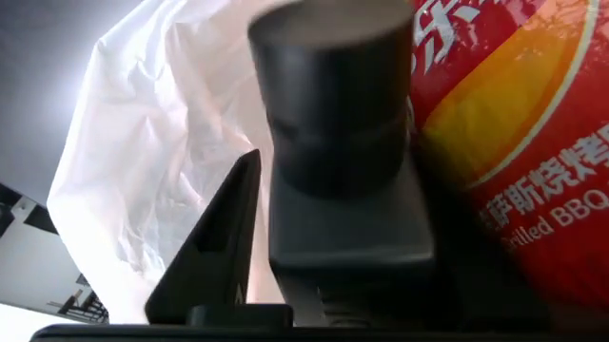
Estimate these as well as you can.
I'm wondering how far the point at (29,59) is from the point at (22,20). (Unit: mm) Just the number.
45
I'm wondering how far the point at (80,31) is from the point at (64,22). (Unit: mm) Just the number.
15
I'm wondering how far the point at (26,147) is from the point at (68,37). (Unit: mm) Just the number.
198
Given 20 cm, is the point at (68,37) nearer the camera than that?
no
